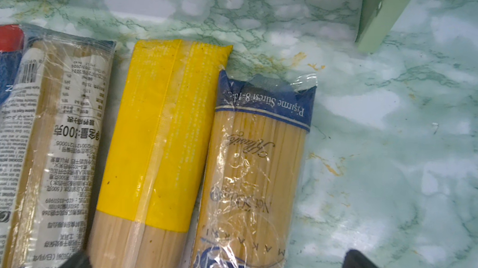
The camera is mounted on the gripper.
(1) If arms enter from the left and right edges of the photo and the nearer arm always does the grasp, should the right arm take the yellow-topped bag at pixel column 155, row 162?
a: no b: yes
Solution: a: no
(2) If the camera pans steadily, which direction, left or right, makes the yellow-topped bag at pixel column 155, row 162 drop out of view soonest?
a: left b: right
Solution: b: right
